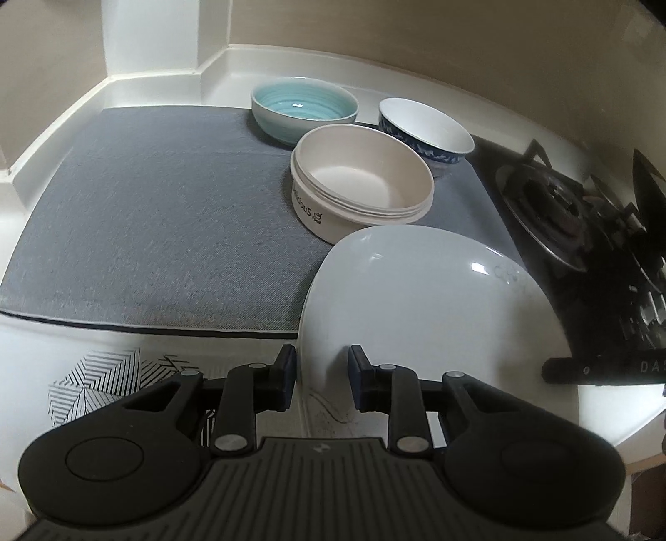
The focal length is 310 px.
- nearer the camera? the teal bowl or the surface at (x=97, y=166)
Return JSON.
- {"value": "surface at (x=97, y=166)"}
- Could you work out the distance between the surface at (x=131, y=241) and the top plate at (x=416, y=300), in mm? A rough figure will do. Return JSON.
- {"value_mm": 228}
